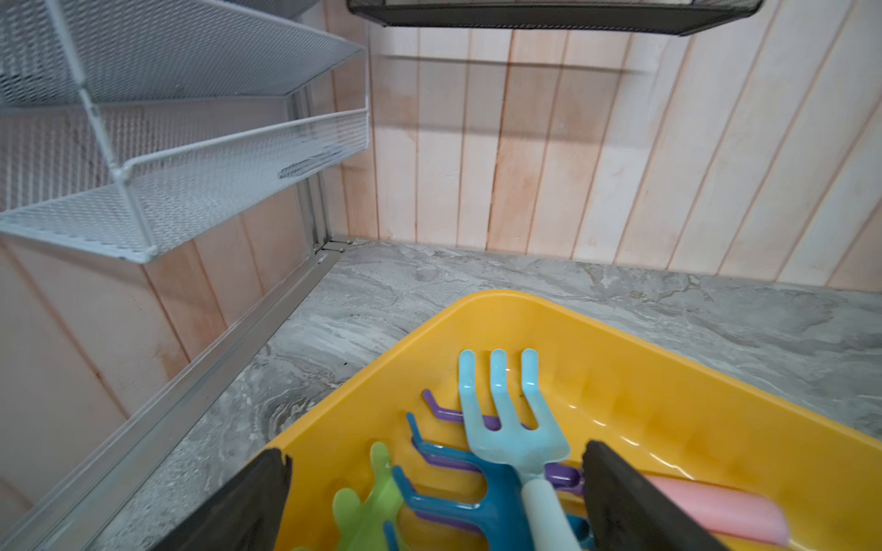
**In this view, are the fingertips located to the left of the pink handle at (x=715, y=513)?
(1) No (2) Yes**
2

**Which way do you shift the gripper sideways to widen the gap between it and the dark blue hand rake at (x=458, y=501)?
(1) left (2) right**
1

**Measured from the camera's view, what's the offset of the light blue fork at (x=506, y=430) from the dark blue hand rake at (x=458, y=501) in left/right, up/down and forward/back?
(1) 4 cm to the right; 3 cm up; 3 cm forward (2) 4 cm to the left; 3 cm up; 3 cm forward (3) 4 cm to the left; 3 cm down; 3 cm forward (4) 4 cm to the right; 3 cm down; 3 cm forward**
1

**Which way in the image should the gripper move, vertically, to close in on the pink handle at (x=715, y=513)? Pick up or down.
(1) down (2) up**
1

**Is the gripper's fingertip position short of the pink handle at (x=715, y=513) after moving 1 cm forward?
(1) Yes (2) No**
1

